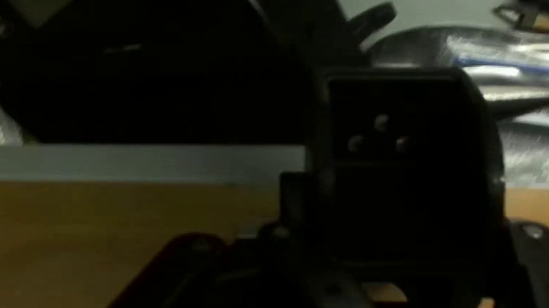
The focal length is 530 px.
The point at (492, 49): more than 440 millimeters from the lens or not?
Answer: nope
How far is the point at (482, 46) from me, looking through this camera?
Answer: approx. 288 millimeters
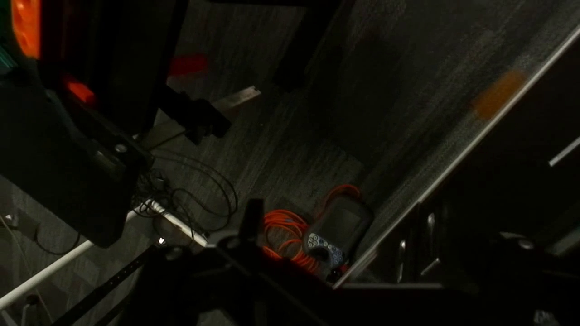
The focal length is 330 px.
The point at (35, 261): more than 3000 millimeters from the lens or not?
Answer: nope
How far is the point at (379, 70) from me, looking through this camera?
Answer: approx. 995 millimeters
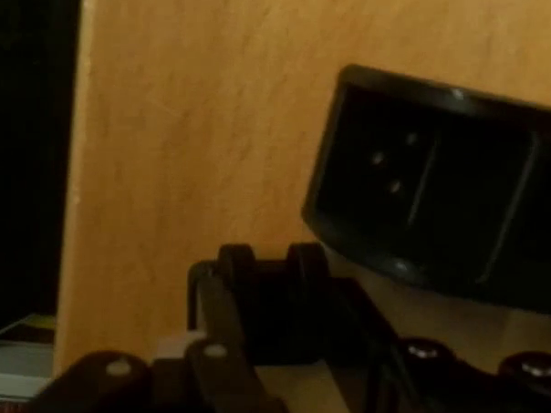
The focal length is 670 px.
The point at (437, 39): more than 100 millimeters from the lens or not?
Answer: yep
How far is the point at (401, 57) from me, looking through this camera?
Answer: approx. 187 millimeters
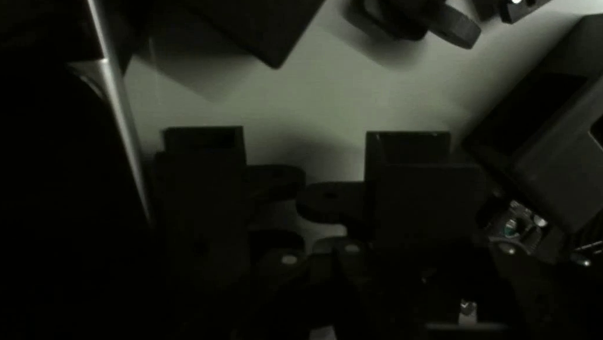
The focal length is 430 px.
The point at (532, 236): more than 100 millimeters from the lens or not?
Answer: yep
How far is the point at (92, 54) from me, looking through this camera?
Answer: approx. 133 millimeters
